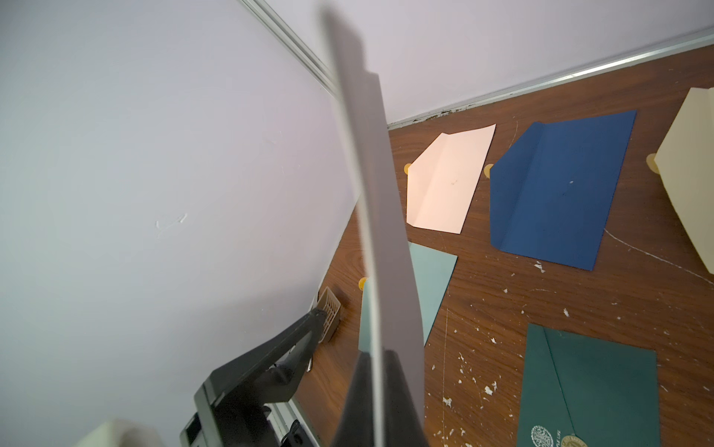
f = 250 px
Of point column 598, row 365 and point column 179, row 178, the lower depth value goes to point column 598, row 365.
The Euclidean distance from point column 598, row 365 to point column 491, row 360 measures 0.114 meters.
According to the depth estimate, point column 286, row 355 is 0.203 meters from the camera.
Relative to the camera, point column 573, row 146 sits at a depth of 0.388 meters.
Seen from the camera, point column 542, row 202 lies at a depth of 0.383 meters.
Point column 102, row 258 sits 0.473 meters from the camera.
